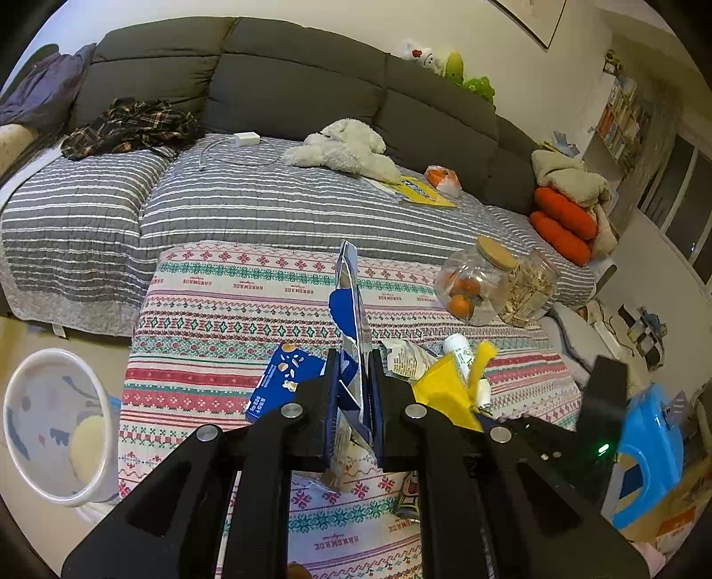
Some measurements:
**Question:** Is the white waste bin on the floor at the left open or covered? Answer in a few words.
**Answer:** open at the top

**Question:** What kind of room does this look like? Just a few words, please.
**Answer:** a lived-in living room

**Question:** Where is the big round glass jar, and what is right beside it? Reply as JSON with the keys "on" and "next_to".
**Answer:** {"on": "table with a patterned cloth", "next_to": "another glass jar"}

**Question:** I'd like to know how much farther the grey sofa near (x=289, y=76) is than the patterned blanket near (x=214, y=312) from where the camera is. (Unit: millimeters)
**Answer:** 350 mm

**Question:** distance from camera to the white plush toy near (x=343, y=149)? (Unit: millimeters)
**Answer:** 578 mm

